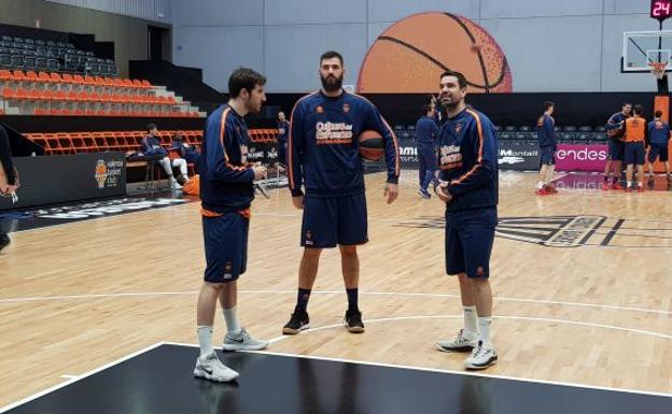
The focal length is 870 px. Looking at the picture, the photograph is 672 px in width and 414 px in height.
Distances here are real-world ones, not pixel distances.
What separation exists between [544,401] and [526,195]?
12.6 meters

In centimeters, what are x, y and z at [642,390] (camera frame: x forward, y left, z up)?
(479, -168, -101)

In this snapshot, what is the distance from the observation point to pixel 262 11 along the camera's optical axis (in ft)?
96.4

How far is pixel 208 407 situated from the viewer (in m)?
4.50

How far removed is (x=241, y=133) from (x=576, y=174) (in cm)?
1842

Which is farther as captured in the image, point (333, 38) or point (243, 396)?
point (333, 38)

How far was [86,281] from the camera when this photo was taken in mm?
8203

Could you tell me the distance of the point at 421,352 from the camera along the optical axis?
5.66m

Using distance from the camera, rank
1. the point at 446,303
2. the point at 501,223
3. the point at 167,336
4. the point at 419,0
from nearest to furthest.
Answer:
the point at 167,336
the point at 446,303
the point at 501,223
the point at 419,0

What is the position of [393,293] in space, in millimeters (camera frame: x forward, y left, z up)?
(7641, -505, -754)

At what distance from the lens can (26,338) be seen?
6027 mm

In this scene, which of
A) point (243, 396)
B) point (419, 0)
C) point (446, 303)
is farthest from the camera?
point (419, 0)

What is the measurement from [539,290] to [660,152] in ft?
45.2

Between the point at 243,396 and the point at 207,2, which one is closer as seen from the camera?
the point at 243,396

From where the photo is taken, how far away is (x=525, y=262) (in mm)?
9219

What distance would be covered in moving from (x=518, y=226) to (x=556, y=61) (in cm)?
1533

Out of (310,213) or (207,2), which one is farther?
(207,2)

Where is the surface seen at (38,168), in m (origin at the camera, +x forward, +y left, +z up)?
(14.32, 4.89, 0.64)

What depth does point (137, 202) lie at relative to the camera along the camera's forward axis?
1545 cm

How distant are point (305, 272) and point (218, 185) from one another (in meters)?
1.40

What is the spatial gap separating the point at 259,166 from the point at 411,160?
2082 cm

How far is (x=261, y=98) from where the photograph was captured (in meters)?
5.20

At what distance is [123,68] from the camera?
26.9m
